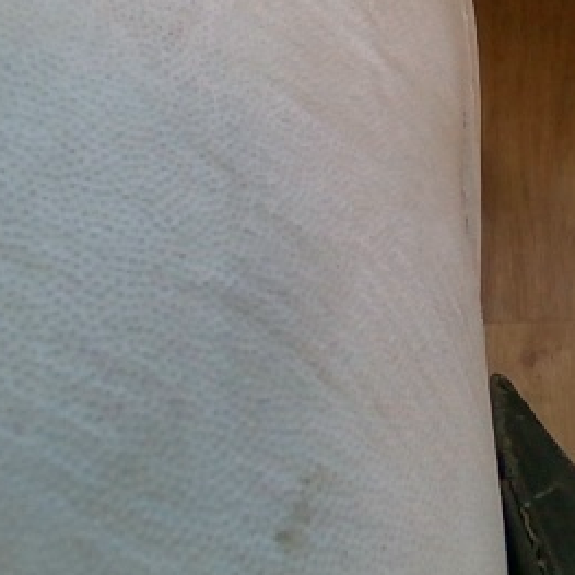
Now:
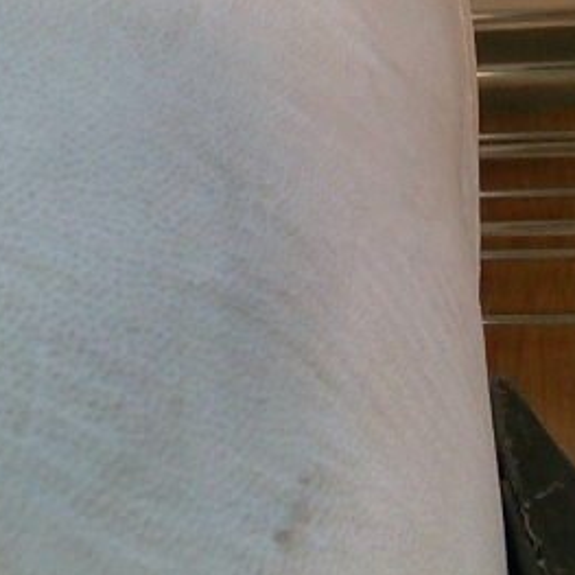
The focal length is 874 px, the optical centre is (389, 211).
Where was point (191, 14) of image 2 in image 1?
moved
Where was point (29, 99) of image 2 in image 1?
moved
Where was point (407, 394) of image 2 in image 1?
moved
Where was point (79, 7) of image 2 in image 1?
moved
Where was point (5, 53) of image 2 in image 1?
moved
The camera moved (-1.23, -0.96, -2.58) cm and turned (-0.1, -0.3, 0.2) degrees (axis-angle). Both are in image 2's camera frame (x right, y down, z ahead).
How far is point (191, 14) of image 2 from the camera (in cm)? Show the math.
In image 1: it moved, so can't triangulate
Estimated depth ≈ 6.4 cm
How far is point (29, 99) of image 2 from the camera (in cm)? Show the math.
In image 1: it moved, so can't triangulate
Estimated depth ≈ 6.0 cm
